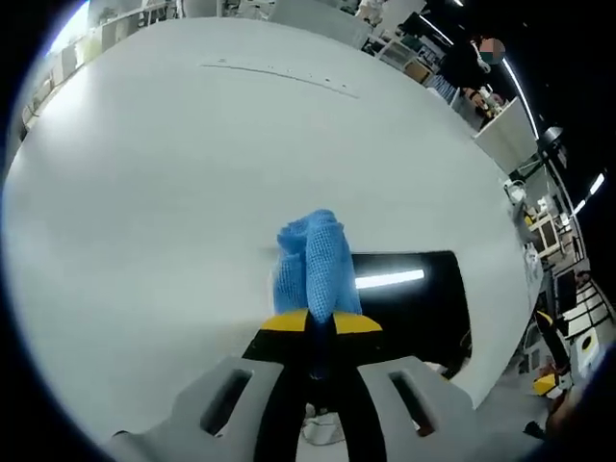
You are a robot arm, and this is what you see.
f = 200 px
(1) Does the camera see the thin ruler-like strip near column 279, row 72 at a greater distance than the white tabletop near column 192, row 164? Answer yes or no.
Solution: Yes.
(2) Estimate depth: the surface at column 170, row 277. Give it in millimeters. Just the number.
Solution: 109
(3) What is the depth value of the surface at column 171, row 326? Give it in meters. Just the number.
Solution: 0.096
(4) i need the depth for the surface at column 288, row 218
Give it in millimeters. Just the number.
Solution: 162
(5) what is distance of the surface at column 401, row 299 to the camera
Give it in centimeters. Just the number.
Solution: 16.8
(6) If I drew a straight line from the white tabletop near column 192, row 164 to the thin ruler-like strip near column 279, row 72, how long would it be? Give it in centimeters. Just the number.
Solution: 25.5
